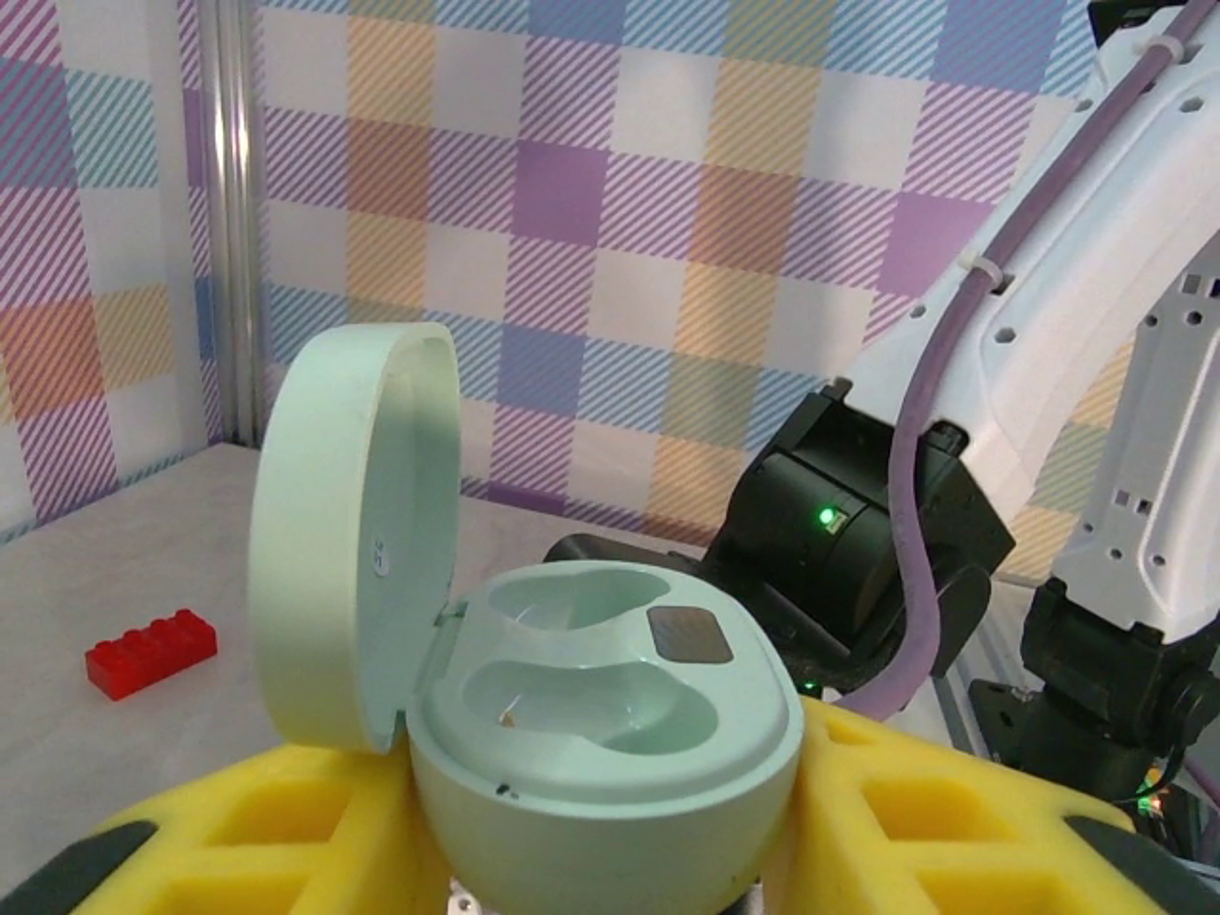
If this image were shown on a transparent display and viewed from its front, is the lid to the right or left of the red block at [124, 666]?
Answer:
right
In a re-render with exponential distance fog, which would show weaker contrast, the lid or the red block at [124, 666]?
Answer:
the red block
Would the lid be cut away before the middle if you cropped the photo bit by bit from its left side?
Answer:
yes
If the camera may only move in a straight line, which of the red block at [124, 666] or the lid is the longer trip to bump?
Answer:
the red block
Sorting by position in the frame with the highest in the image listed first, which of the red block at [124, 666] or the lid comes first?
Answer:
the lid
